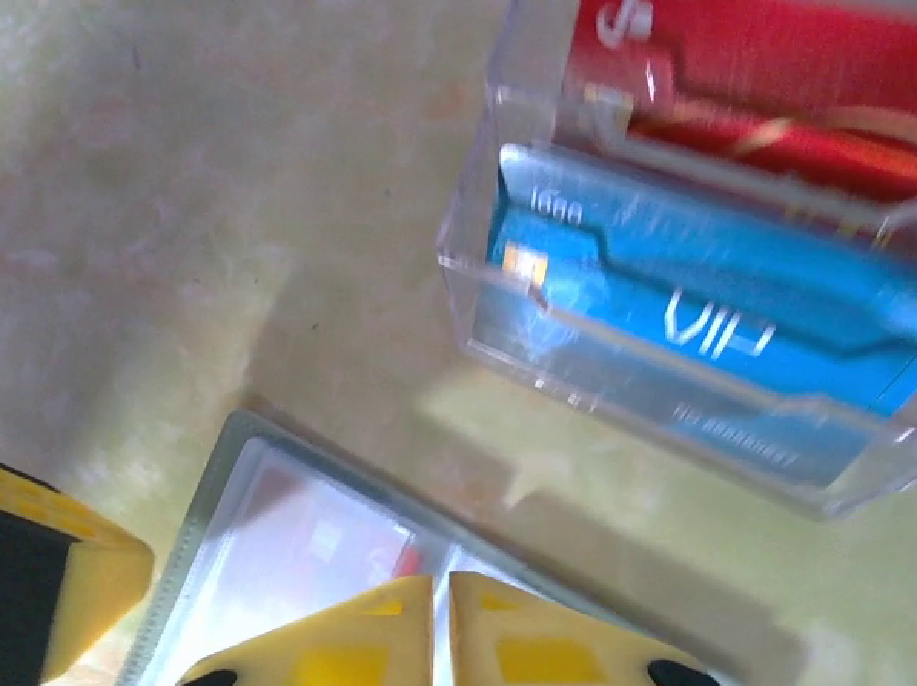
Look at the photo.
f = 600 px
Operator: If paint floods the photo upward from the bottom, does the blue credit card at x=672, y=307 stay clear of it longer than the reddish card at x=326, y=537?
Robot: yes
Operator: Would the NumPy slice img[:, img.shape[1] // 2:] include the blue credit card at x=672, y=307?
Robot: yes
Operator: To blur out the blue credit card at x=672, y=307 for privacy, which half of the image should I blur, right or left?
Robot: right
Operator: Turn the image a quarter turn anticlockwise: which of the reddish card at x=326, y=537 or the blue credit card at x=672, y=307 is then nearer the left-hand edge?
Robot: the blue credit card
